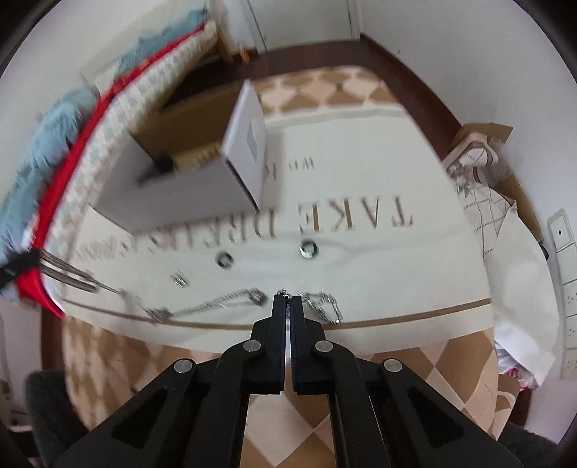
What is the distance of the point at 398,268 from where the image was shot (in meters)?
0.153

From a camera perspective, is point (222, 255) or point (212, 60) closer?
point (222, 255)

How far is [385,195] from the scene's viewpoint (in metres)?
0.178

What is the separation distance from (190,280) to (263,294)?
73mm

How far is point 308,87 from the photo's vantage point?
26.8 cm

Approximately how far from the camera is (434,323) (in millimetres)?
131

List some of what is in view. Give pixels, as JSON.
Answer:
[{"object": "silver crystal bracelet", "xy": [322, 304]}]

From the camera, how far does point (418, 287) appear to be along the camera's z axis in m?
0.144

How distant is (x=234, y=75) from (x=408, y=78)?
1.230 meters

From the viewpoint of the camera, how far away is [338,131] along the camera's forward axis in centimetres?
21.9

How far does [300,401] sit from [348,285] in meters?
0.094

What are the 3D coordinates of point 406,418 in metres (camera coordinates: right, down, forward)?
(0.034, 0.049, 0.041)

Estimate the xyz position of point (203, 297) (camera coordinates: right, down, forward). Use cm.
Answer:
(-7.2, 4.5, 17.9)

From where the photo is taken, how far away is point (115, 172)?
199 mm

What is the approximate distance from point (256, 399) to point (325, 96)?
0.347 m

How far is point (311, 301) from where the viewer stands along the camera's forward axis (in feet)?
0.522

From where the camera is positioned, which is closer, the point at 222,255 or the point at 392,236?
the point at 392,236

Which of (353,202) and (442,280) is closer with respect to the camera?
(442,280)
